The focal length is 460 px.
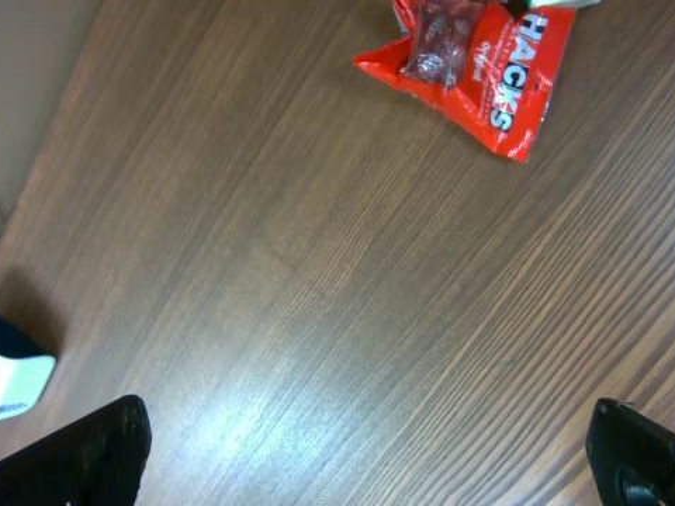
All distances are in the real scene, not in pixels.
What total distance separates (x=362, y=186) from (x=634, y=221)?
229 millimetres

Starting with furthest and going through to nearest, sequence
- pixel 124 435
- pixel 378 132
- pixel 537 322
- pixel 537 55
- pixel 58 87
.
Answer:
pixel 58 87, pixel 378 132, pixel 537 322, pixel 537 55, pixel 124 435

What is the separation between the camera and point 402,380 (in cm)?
41.8

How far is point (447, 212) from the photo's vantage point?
0.40 meters

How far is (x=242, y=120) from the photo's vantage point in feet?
1.50

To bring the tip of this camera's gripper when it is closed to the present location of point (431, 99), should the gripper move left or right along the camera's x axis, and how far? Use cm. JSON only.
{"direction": "right", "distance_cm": 7.0}

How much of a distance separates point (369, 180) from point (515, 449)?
271 mm

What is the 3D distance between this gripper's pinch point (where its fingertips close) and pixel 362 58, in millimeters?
323

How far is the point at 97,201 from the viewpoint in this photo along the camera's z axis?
0.52m

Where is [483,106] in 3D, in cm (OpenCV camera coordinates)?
(11.6, -11.6, 35.3)

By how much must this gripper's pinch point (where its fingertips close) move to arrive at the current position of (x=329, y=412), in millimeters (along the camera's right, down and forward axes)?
(-13, 120, 349)

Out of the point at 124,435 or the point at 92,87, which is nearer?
the point at 124,435

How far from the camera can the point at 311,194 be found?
0.44m

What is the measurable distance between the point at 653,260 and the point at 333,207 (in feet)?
0.89

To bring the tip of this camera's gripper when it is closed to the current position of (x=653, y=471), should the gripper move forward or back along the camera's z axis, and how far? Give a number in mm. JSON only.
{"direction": "back", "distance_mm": 24}

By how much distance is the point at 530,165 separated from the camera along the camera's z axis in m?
0.37

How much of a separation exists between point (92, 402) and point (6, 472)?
21.68 inches

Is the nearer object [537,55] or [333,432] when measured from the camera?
[537,55]

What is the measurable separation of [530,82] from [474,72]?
4.5 cm

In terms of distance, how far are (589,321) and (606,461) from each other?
12.57 inches

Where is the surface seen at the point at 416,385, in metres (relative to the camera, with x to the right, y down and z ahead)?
(0.073, 0.122, 0.414)

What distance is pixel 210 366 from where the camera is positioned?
48.6 cm

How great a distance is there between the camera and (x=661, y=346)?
13.60 inches

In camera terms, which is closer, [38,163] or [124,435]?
[124,435]

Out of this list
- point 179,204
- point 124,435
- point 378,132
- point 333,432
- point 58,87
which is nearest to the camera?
point 124,435

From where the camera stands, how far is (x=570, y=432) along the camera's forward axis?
37.2 cm

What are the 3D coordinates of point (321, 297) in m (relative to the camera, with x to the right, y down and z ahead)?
(-0.014, 0.042, 0.439)
